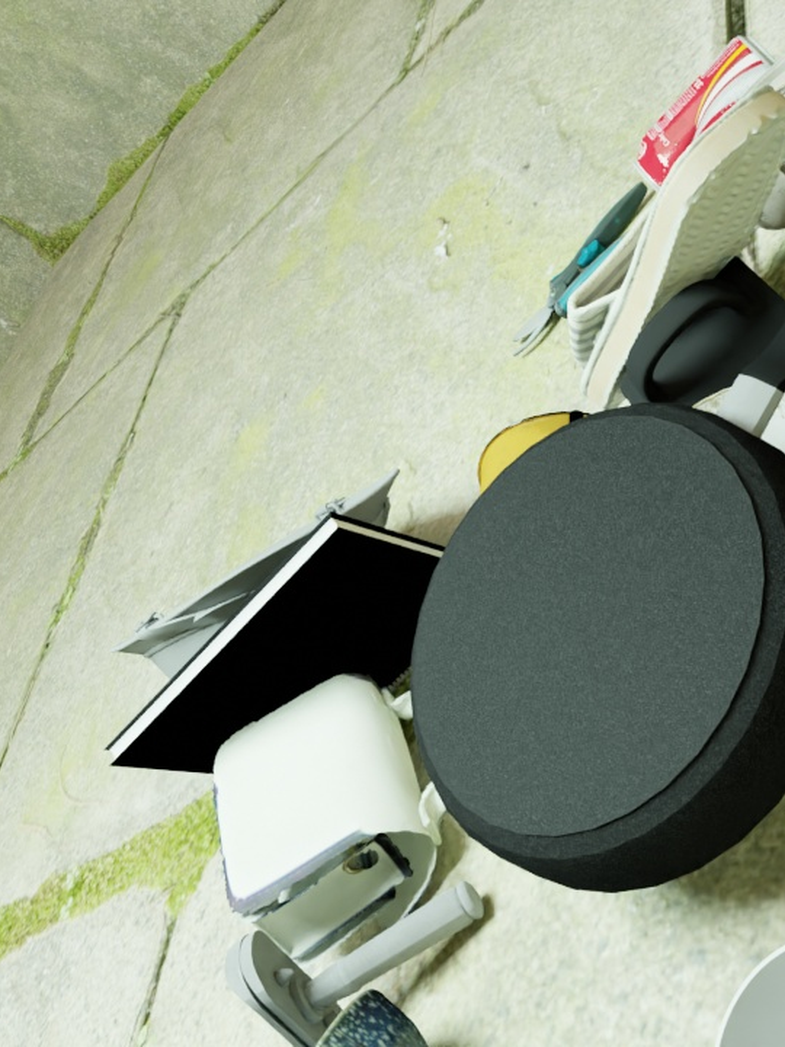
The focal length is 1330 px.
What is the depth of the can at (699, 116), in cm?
84.2
